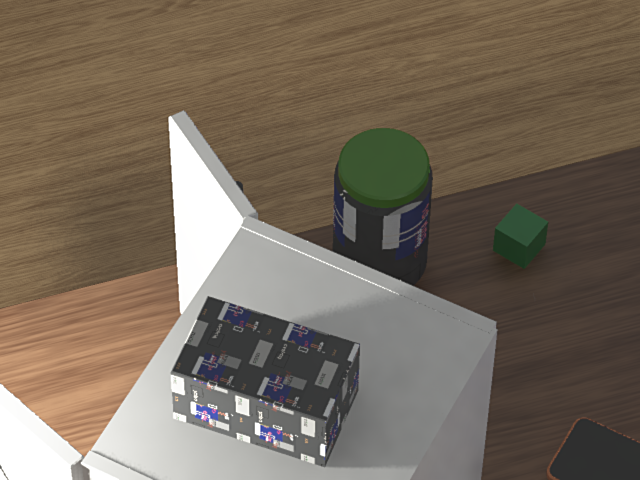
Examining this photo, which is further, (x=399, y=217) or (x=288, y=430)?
(x=399, y=217)

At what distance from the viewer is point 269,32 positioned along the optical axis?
3808mm

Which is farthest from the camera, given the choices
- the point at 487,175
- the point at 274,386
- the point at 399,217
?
the point at 487,175

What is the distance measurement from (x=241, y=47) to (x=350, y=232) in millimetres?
1484

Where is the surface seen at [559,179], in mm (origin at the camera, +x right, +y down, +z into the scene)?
(220, -55, 2483)

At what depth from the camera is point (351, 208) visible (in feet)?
7.58

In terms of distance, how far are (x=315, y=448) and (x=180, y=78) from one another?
1.85 m

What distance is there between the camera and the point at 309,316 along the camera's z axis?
6.735 ft

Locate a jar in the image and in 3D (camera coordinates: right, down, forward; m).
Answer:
[383, 203], at (0.054, -0.031, 2.292)

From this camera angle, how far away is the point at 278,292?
206.6 cm

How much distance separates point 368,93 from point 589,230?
132.1 centimetres

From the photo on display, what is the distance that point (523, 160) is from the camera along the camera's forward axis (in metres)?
3.68

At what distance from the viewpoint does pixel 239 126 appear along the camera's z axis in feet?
12.17

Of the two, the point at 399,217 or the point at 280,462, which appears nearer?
the point at 280,462

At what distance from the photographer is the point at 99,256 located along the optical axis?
357.8 cm

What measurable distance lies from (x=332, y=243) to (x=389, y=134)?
15.4 cm

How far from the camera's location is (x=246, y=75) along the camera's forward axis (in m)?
3.76

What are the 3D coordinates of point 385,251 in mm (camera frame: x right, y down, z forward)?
(57, 10, 2343)
